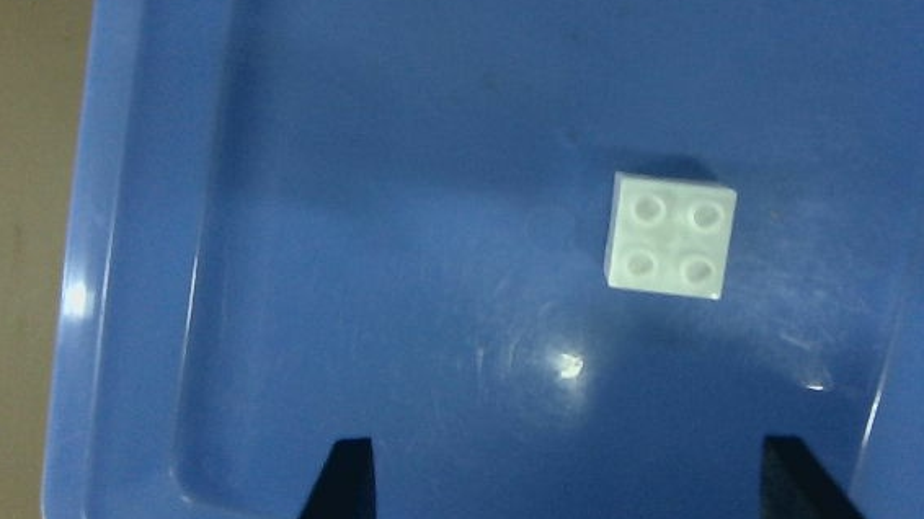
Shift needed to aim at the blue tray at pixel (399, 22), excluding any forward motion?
About 5 cm left and 10 cm up.
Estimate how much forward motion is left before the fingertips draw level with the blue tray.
8 cm forward.
